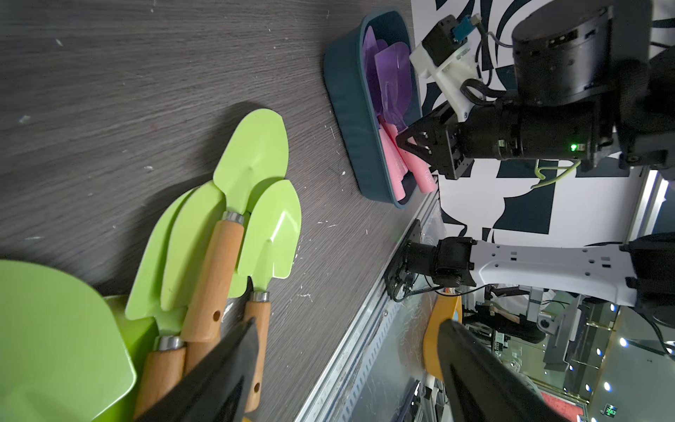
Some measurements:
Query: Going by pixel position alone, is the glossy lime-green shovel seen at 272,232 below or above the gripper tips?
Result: above
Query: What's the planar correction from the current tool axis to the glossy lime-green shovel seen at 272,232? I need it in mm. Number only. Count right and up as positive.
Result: (-71, -43)
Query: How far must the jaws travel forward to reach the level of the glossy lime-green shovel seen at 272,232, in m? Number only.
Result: 0.137
